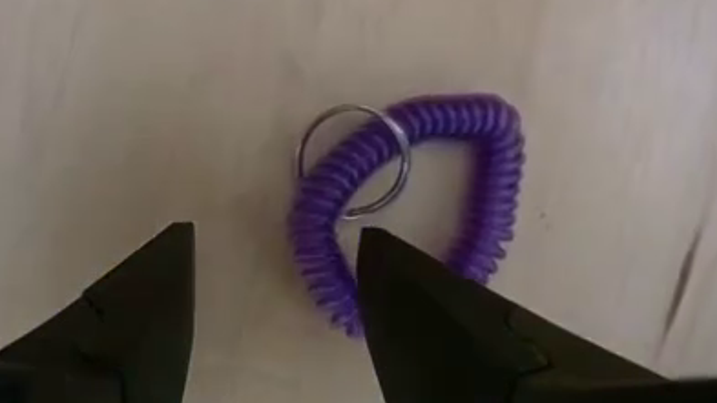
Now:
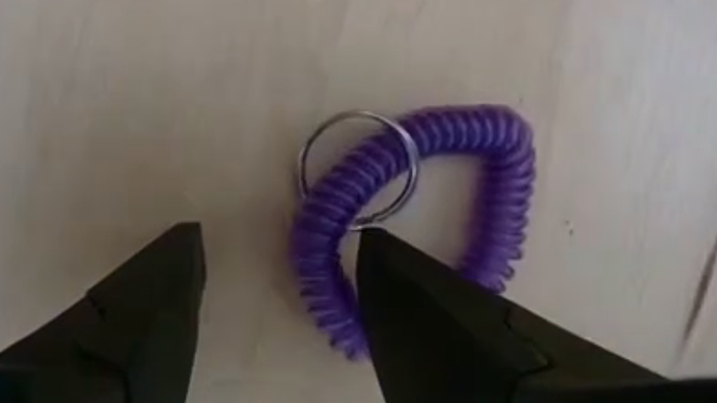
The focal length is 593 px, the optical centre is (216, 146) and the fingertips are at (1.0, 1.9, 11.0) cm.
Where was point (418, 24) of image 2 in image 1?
[393, 25]
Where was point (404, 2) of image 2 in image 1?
[381, 5]
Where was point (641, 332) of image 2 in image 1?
[618, 320]
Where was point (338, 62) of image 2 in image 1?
[318, 64]
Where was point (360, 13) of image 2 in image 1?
[337, 16]
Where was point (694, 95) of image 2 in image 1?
[669, 94]
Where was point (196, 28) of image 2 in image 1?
[179, 32]
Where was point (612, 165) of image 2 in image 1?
[588, 160]
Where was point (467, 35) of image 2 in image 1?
[439, 36]
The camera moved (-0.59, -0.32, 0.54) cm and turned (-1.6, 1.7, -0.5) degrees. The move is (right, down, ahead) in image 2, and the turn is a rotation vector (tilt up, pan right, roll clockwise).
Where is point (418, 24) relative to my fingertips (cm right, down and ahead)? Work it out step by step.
Match in image 1: (393, 25)
Lens distortion: small
Corrected for the turn = (393, 25) rotated by (1.6, -1.7, 0.5) degrees = (376, 10)
Disparity in x = 376 - 418 = -42 px
Pixels from centre = 376 - 216 = 160 px
Depth = (focal length * move right - pixels from centre * move ahead) / disparity = (593 * (-0.59) - 160 * 0.54) / (-42) = (-349.87 - 86.4) / (-42) = -436.27 / (-42) = 10.4 cm
Right of the camera = (x - centre x) * depth / focal length = (418 - 216) * 10.4 / 593 = 3.5 cm
Down from the camera = (y - centre y) * depth / focal length = (24 - 146) * 10.4 / 593 = -2.1 cm
Offset = (right, down, depth) - fingertips = (3.5, -2.1, 10.4) - (1.0, 1.9, 11.0) = (2.5, -4.0, -0.6) cm
If I closed now, would that point be between the fingertips? no
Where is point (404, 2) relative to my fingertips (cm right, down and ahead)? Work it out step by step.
Match in image 1: (381, 5)
Lens distortion: small
Corrected for the turn = (381, 5) rotated by (1.6, -1.7, 0.5) degrees = (365, -10)
Disparity in x = 365 - 404 = -39 px
Pixels from centre = 365 - 216 = 149 px
Depth = (focal length * move right - pixels from centre * move ahead) / disparity = (593 * (-0.59) - 149 * 0.54) / (-39) = (-349.87 - 80.46) / (-39) = -430.33 / (-39) = 11.0 cm
Right of the camera = (x - centre x) * depth / focal length = (404 - 216) * 11.0 / 593 = 3.5 cm
Down from the camera = (y - centre y) * depth / focal length = (2 - 146) * 11.0 / 593 = -2.7 cm
Offset = (right, down, depth) - fingertips = (3.5, -2.7, 11.0) - (1.0, 1.9, 11.0) = (2.5, -4.6, 0.0) cm
If I closed now, would that point be between the fingertips? no
